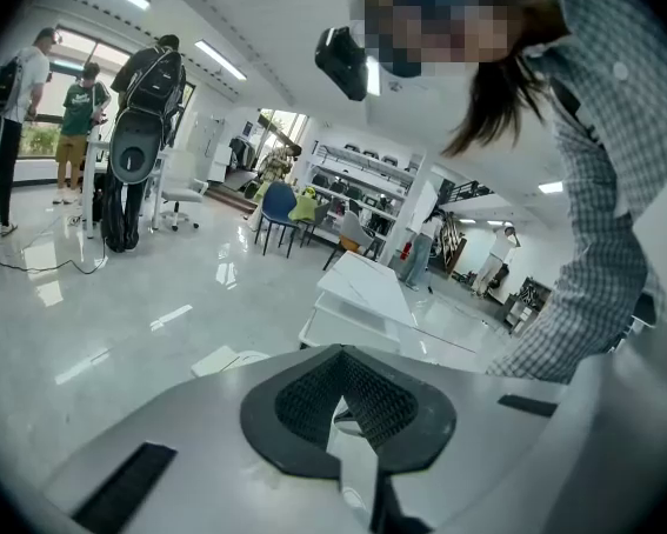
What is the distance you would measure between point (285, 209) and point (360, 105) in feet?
8.615

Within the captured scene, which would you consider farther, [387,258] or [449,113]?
[387,258]

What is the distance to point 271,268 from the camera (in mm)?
1718

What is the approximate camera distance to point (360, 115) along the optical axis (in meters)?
2.949

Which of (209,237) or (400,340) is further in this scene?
(209,237)

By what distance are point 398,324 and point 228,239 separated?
203.6 cm

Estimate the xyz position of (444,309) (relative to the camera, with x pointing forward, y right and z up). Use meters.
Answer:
(2.517, 1.757, -0.697)

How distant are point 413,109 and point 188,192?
11.664 feet

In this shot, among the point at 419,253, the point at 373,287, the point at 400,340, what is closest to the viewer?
the point at 373,287

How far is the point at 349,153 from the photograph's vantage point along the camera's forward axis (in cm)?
292.2

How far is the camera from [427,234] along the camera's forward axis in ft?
8.746

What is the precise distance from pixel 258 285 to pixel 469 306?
4.231m

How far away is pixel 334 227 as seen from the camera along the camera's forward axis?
395.6 cm

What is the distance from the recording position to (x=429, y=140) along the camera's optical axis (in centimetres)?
289.8

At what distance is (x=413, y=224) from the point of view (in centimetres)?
511.5

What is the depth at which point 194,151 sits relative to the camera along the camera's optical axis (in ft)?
9.922

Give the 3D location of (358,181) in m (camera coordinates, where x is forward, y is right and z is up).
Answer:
(3.236, 0.478, 1.671)

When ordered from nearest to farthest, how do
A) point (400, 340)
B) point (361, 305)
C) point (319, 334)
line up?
point (361, 305)
point (319, 334)
point (400, 340)

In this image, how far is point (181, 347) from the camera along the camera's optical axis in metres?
0.645

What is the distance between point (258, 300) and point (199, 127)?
447.4 centimetres

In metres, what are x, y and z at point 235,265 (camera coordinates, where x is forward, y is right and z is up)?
(1.509, -0.891, 0.013)

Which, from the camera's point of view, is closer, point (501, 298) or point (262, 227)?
point (262, 227)

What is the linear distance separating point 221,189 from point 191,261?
146.75 inches
